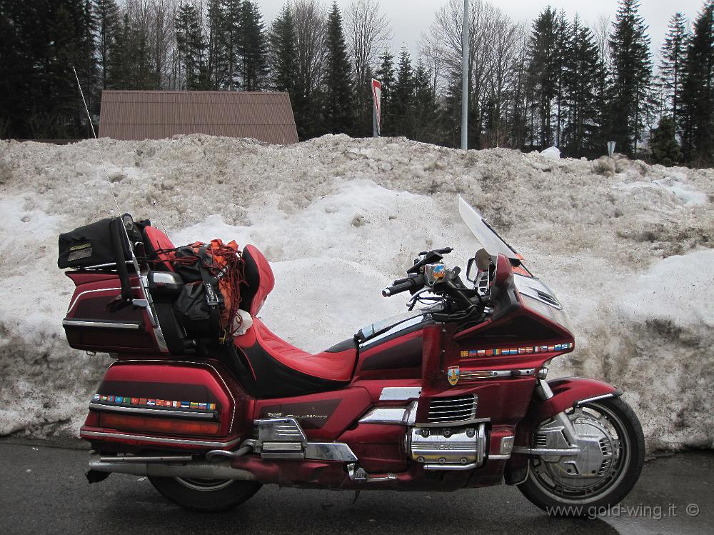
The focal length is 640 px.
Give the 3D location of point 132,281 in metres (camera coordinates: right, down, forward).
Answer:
(-1.24, 0.08, 3.56)

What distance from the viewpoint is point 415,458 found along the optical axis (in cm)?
342

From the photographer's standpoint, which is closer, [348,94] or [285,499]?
[285,499]

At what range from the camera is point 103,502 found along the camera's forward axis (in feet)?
13.3

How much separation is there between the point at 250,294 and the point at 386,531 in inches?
61.0

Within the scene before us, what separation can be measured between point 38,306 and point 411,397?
435 centimetres

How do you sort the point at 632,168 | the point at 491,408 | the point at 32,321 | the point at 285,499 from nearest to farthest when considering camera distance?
the point at 491,408 < the point at 285,499 < the point at 32,321 < the point at 632,168

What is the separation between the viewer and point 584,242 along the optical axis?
7621 mm

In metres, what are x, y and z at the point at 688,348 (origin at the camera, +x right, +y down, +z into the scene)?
(2.84, 0.69, 5.53)

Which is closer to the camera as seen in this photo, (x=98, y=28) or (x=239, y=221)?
(x=239, y=221)

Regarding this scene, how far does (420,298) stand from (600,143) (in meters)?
49.8

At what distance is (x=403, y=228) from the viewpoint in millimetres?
7988

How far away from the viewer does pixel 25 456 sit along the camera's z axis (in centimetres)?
483

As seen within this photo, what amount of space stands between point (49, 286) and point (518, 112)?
46.4 meters

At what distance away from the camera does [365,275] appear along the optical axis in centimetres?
680

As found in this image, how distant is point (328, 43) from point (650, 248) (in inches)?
1750

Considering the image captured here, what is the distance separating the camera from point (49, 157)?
960 cm

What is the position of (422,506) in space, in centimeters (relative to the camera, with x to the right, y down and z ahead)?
(40, 146, 394)

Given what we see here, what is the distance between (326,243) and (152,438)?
14.5 ft

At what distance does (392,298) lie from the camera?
21.7ft

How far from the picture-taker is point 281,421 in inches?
141

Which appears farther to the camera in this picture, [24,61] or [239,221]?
[24,61]

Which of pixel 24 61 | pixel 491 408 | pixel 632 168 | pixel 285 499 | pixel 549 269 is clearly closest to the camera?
pixel 491 408
